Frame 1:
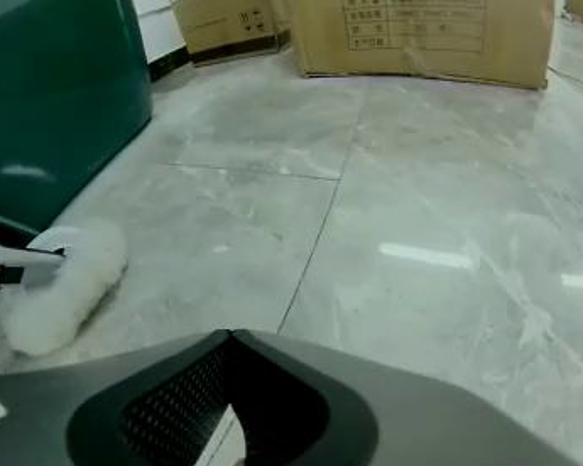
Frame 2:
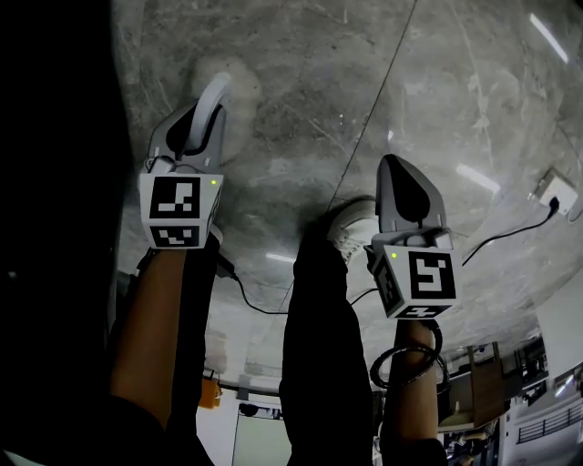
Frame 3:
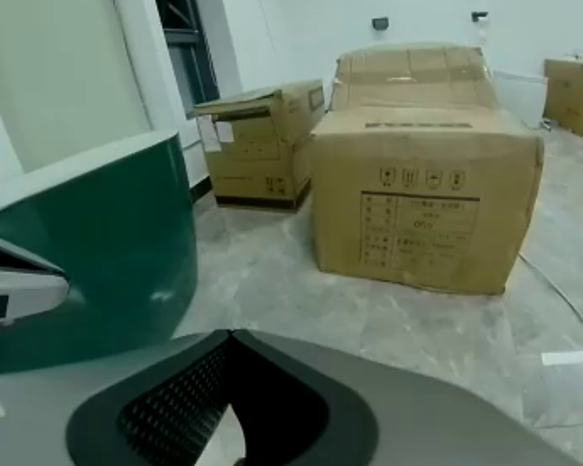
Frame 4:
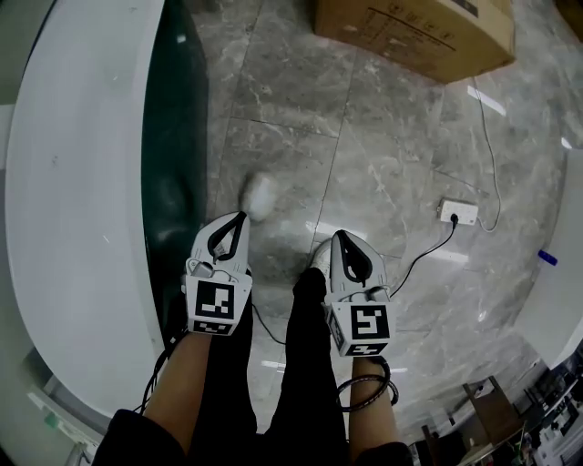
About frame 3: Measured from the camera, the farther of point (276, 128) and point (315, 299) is point (276, 128).
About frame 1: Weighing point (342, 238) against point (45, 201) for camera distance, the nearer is point (342, 238).
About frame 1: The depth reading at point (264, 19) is 74.6 centimeters.
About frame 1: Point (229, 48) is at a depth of 86.8 centimeters.
